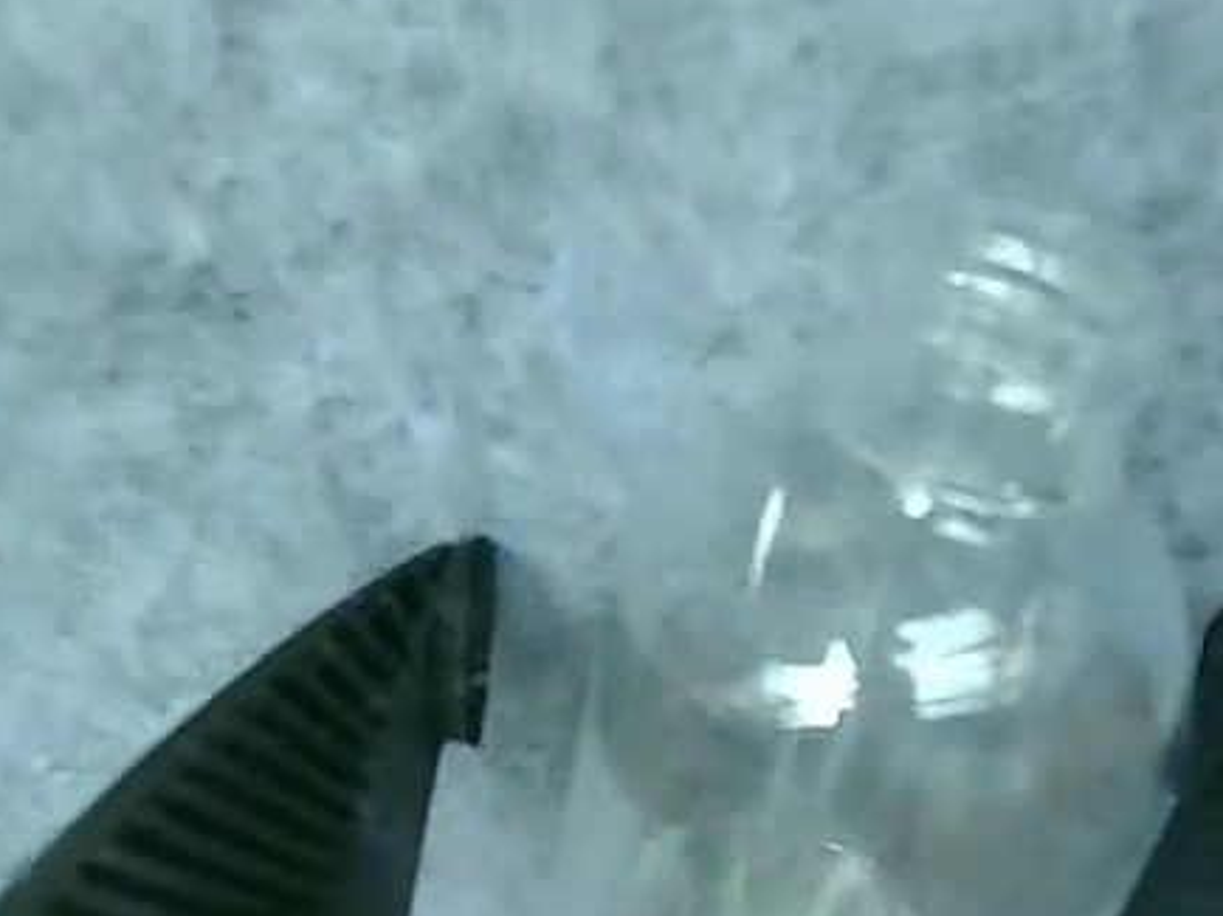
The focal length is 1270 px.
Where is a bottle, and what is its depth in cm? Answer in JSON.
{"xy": [894, 660], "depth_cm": 11.0}
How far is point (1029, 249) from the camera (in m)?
0.098
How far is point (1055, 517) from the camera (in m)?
0.104
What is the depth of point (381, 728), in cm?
9.6
